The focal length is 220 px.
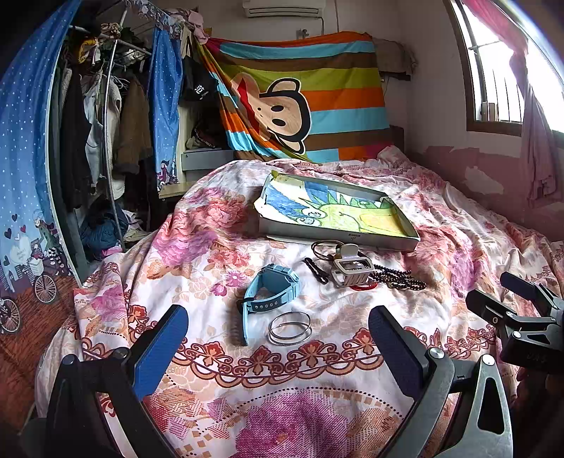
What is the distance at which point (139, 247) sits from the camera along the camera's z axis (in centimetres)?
37.8

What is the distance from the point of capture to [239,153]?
4.210 ft

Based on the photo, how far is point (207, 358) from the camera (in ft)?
0.59

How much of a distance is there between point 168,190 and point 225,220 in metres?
0.82

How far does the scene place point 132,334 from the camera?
0.17 meters

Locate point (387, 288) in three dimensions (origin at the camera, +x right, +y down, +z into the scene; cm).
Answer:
(16.9, 6.6, 30.1)

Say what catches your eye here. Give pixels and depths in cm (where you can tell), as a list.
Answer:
- shallow box (338, 237): 40.1 cm
- black hair clip (316, 270): 32.7 cm
- striped monkey blanket (303, 95): 145.1 cm
- window (494, 70)
- open wardrobe (99, 141)
- black bead necklace (398, 277)

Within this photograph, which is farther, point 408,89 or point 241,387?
point 408,89

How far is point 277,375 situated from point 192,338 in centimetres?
9.5

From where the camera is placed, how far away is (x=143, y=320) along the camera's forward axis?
0.19 meters

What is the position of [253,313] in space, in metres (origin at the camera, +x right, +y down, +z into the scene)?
(-0.030, 0.081, 0.250)

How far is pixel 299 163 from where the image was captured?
138.0 centimetres

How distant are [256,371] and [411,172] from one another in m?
1.64

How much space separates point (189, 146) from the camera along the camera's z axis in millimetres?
1394

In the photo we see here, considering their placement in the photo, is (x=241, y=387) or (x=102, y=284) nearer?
(x=241, y=387)

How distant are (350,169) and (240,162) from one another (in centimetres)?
86.8

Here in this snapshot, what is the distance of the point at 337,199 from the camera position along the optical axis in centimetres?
56.5

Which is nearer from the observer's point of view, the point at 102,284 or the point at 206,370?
the point at 206,370
